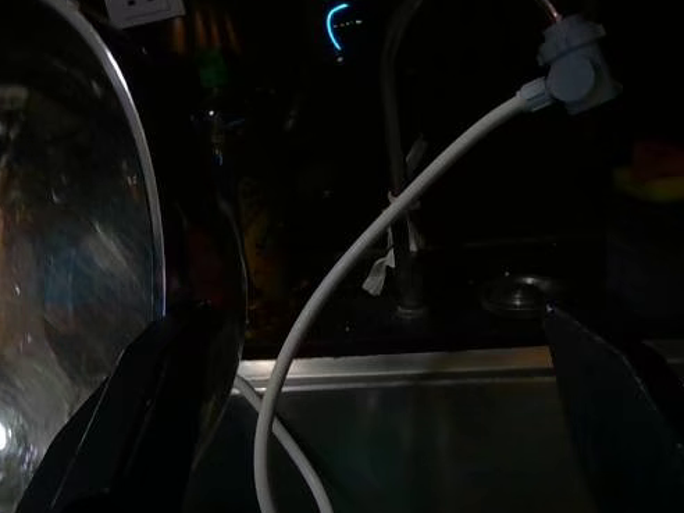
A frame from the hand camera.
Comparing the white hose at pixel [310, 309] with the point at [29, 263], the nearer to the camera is the point at [29, 263].
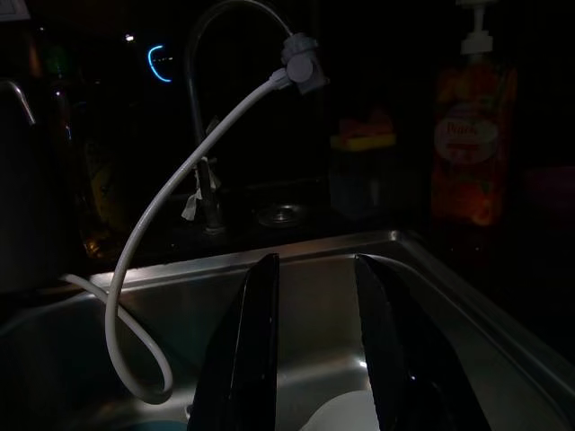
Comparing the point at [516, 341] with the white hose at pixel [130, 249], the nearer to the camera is the point at [516, 341].
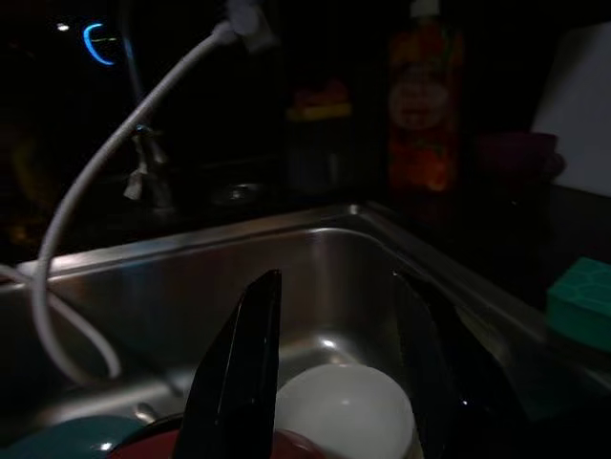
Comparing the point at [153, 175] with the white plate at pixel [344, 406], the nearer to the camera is the white plate at pixel [344, 406].
